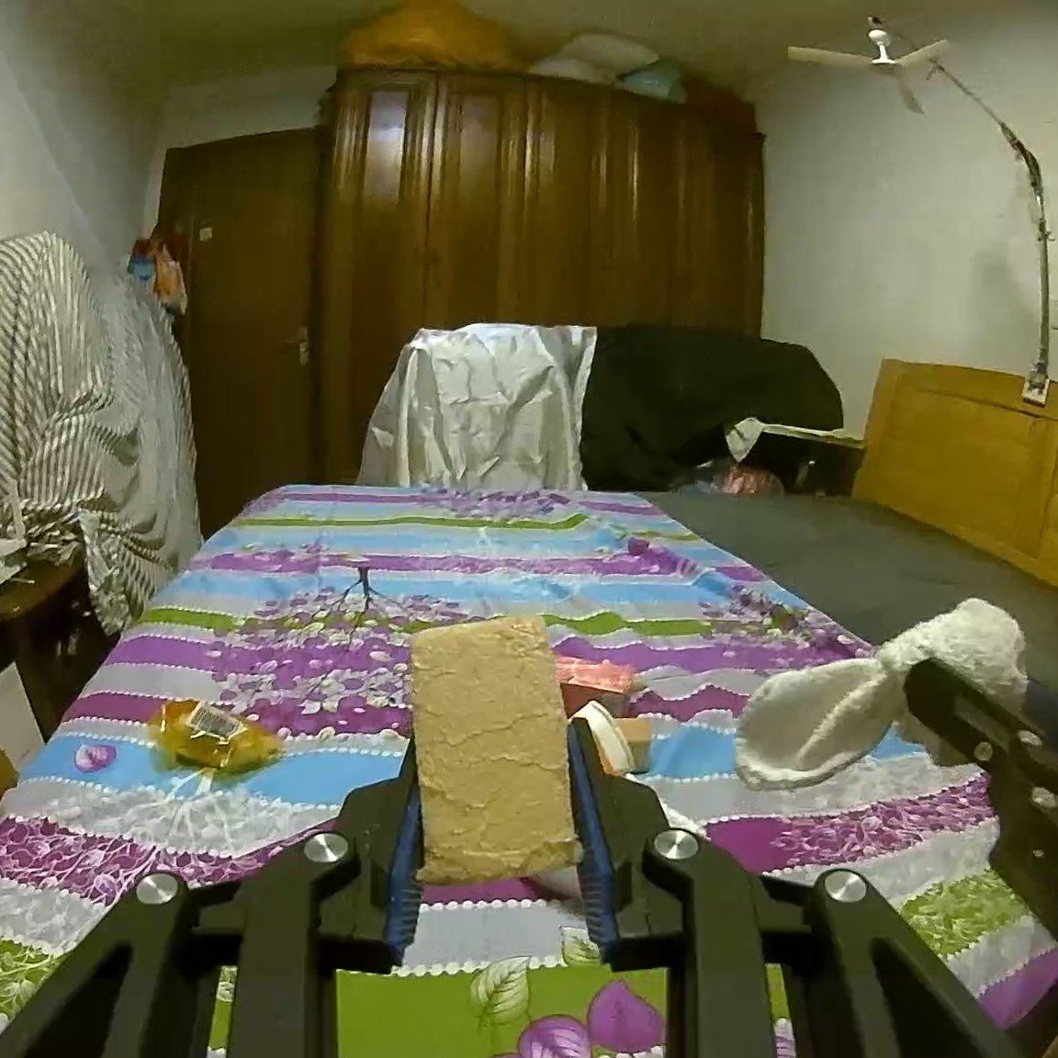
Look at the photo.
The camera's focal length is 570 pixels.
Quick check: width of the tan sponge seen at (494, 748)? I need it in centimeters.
about 2.5 centimeters
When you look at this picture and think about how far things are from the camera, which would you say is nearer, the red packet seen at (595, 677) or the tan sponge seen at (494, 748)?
the tan sponge
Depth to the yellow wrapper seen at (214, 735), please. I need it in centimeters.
about 37.6 centimeters
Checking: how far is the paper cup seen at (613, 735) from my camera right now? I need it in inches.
about 14.1 inches
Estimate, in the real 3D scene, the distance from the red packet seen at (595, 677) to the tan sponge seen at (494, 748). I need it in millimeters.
about 429 millimeters
